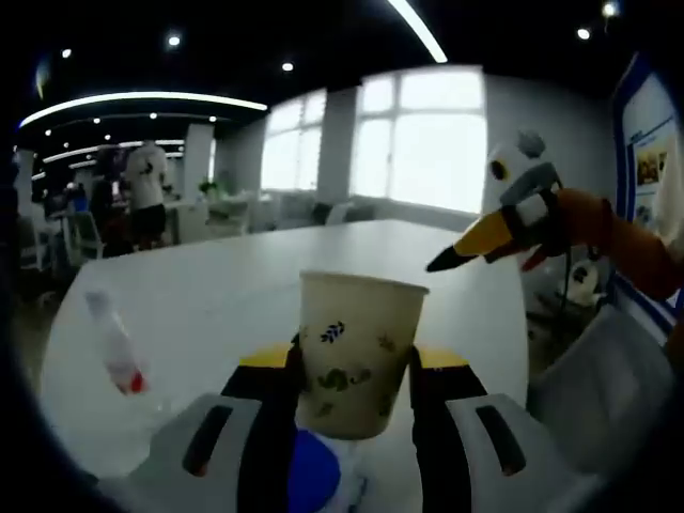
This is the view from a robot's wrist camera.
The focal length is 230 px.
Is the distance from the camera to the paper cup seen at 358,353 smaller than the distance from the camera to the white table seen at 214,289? yep
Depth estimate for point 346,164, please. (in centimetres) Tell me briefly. The distance between the lens and point 346,164 is 289.7 centimetres.
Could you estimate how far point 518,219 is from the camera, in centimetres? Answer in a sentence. Seen from the camera, point 518,219 lies at a depth of 13.7 centimetres.
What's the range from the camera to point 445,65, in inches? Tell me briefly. Along the camera's viewing axis, point 445,65 is 71.7 inches out.
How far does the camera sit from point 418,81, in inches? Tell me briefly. The camera sees point 418,81 at a depth of 82.4 inches.
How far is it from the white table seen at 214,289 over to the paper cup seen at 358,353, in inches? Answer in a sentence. The distance from the white table seen at 214,289 to the paper cup seen at 358,353 is 21.0 inches.
